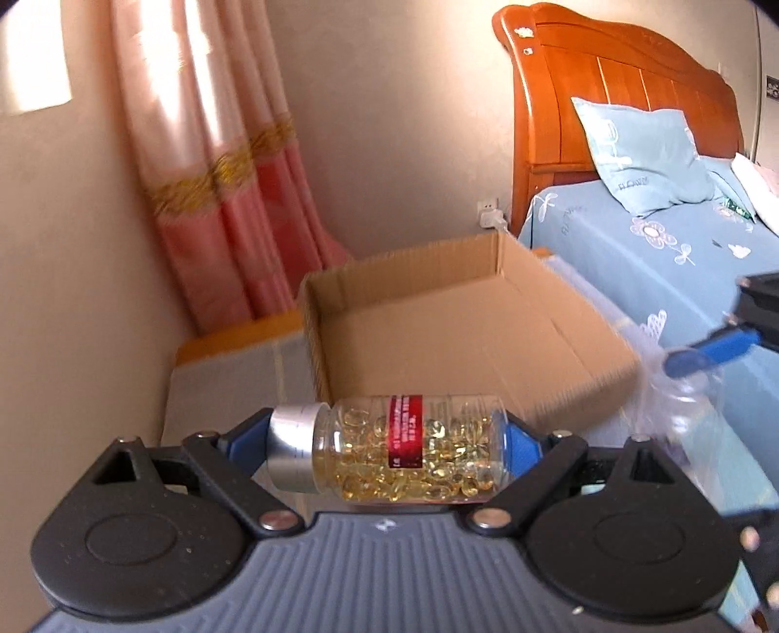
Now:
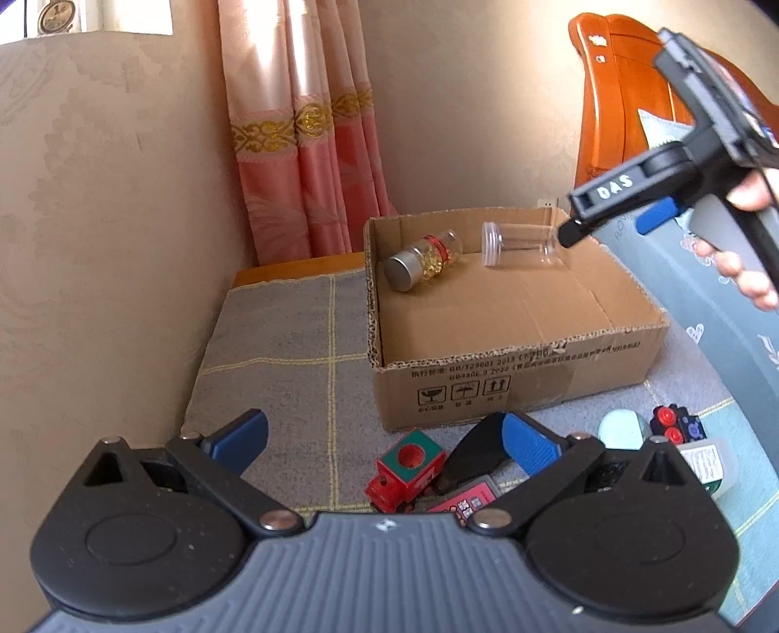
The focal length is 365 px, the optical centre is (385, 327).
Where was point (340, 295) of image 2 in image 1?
[287, 366]
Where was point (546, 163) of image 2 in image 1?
[481, 164]
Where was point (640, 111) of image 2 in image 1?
[574, 98]
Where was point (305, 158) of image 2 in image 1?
[228, 212]
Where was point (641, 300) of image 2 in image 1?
[609, 332]
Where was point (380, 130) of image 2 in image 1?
[307, 156]
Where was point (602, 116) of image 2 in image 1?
[534, 109]
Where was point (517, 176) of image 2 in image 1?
[453, 182]
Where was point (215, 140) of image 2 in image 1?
[132, 208]
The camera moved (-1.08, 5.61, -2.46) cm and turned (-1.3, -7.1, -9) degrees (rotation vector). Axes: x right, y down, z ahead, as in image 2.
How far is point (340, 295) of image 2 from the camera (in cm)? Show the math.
In image 1: (287, 366)
Lens distortion: small
Without the rotation = (287, 366) rotated by (1.3, 7.1, 9) degrees = (330, 345)
Parallax in y = 345 - 295 = 50 px
Pixels from centre = 345 - 327 = 18 px
Depth = (focal length · move down - pixels from centre · move ahead) / parallax = (365 · 5.61 - 18 · (-2.46)) / 50 = (2047.65 - (-44.28)) / 50 = 2091.93 / 50 = 41.8 cm
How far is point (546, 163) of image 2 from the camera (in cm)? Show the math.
In image 1: (481, 164)
Lens distortion: too large to triangulate
Depth ≈ 107.0 cm
